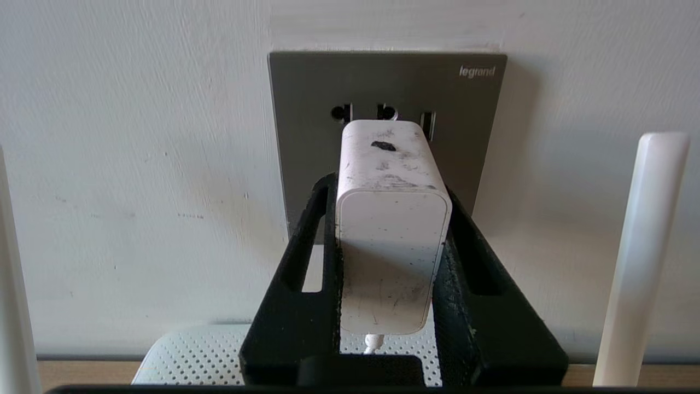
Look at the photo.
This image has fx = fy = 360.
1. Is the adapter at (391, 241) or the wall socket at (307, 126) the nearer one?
the adapter
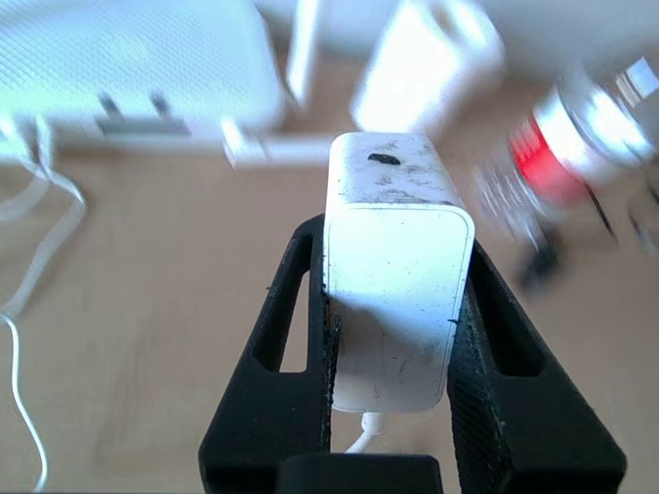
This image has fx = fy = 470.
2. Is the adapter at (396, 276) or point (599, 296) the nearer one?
the adapter at (396, 276)
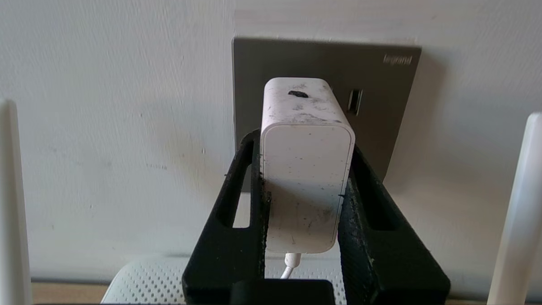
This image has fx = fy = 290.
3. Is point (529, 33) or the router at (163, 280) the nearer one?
point (529, 33)
